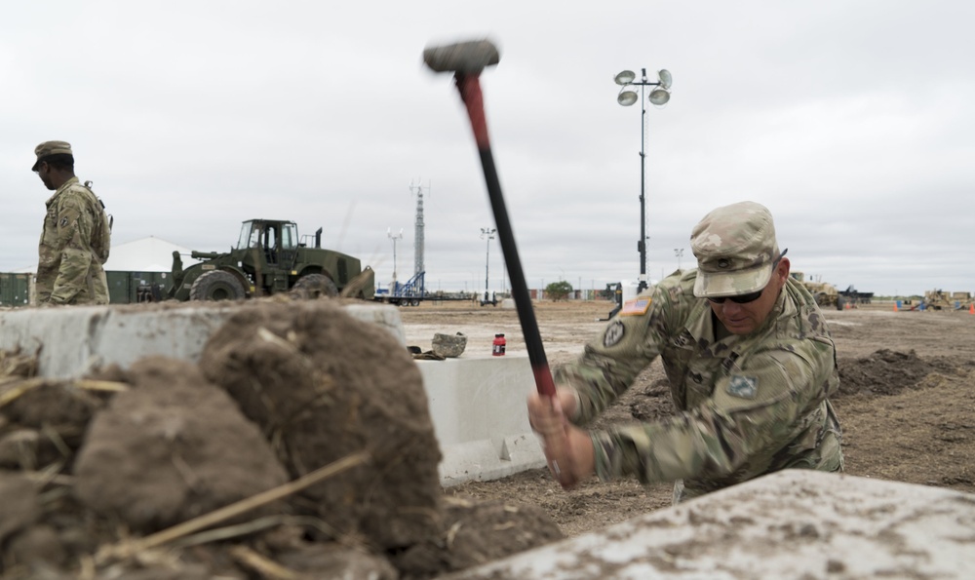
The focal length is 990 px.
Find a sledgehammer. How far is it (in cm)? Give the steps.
Pixel: (473, 98)
Endpoints: (458, 43), (546, 394)
Apparent size = √((546 − 458)² + (394 − 43)²) = 362 px
True size ≈ 71.3 cm
Depth = focal length × true size ÷ apparent size = 990 × 71.3 ÷ 362 = 195.0 cm
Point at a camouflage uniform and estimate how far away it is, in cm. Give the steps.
Pixel: (714, 389)
Endpoints: (556, 381), (835, 391)
Apparent size = √((835 − 556)² + (391 − 381)²) = 279 px
True size ≈ 70.0 cm
Depth = focal length × true size ÷ apparent size = 990 × 70.0 ÷ 279 = 248.4 cm
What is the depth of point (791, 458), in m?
2.589
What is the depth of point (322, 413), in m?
1.581
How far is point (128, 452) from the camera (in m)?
1.445
